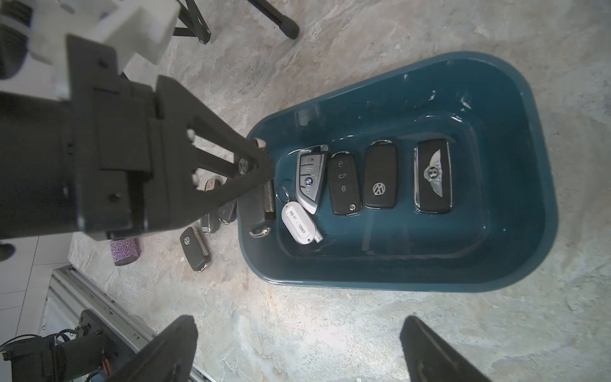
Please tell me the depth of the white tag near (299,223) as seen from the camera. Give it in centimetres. 26.1 centimetres
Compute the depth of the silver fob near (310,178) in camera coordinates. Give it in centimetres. 25.9 centimetres
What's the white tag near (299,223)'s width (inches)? 1.2 inches
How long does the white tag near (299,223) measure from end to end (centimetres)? 5.4 centimetres
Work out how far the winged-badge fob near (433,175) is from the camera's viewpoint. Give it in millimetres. 198 millimetres
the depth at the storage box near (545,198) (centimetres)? 13.0 centimetres
